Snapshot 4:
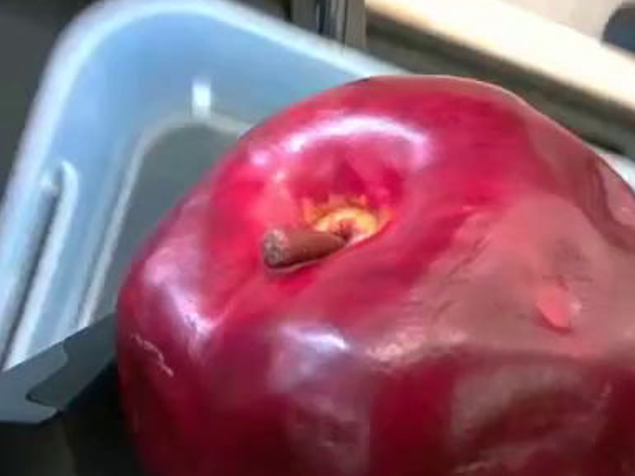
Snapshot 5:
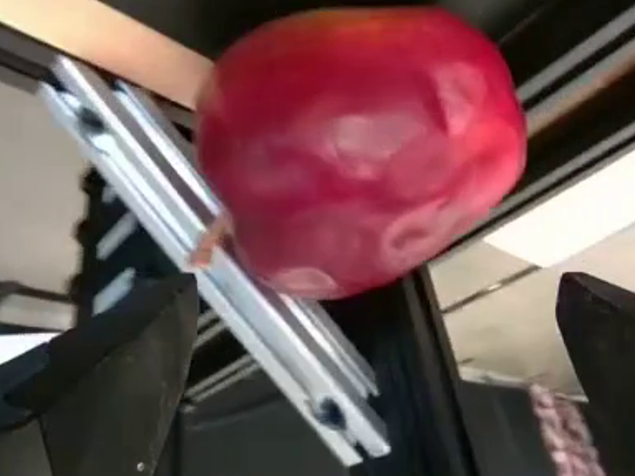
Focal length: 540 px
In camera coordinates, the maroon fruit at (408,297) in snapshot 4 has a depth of 5.9 cm.
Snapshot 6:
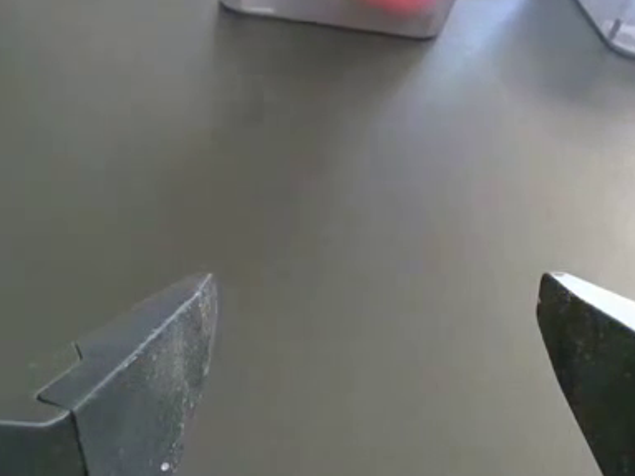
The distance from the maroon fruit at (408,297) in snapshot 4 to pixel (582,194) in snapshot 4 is 2.9 cm.
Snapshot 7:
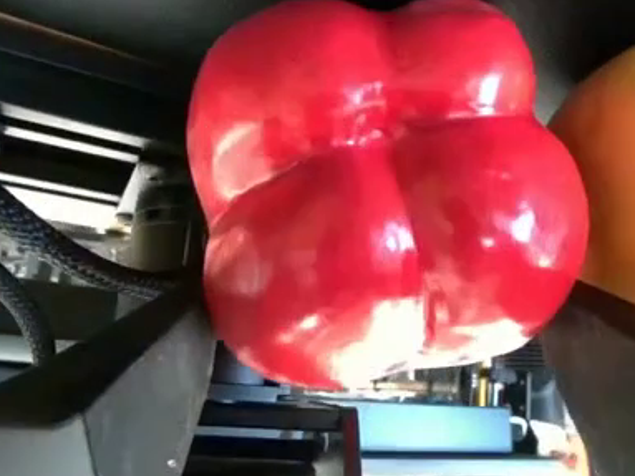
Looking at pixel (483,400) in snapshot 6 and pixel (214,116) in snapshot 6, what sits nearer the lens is pixel (483,400) in snapshot 6.
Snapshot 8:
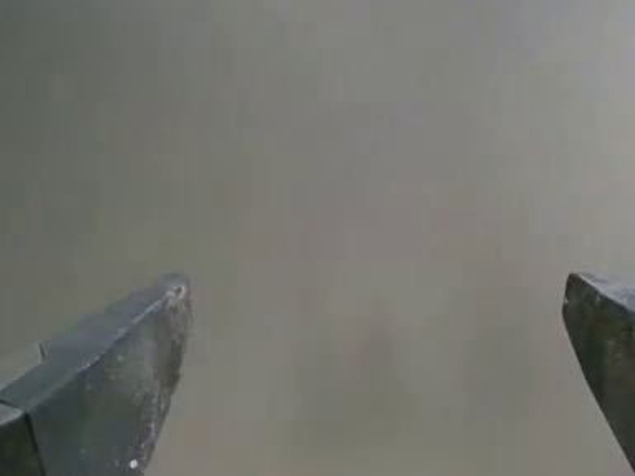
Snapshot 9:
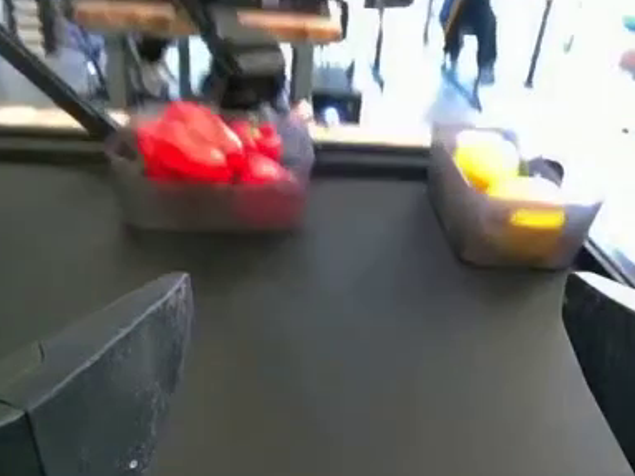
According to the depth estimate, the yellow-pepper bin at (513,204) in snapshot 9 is 48.4 cm from the camera.
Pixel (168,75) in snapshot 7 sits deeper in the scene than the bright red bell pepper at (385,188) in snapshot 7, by 5.3 cm.
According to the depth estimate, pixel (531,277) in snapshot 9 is 50.0 cm from the camera.
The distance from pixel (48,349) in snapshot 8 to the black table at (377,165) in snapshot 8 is 19.8 cm.
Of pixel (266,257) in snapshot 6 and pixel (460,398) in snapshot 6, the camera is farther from pixel (266,257) in snapshot 6.
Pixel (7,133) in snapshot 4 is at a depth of 17.0 cm.
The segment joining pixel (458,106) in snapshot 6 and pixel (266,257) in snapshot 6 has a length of 17.3 cm.
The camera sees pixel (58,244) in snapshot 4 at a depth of 15.5 cm.
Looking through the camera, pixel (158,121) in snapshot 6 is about 30.4 cm away.
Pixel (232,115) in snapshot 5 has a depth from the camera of 12.4 cm.
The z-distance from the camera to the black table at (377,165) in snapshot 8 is 25.6 cm.
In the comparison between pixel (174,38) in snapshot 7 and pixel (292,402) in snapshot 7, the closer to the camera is pixel (174,38) in snapshot 7.
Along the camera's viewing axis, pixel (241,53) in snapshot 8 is 27.8 cm out.
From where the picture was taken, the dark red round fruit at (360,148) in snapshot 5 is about 11.6 cm away.
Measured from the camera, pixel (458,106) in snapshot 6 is 34.2 cm away.
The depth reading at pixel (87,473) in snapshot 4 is 6.8 cm.
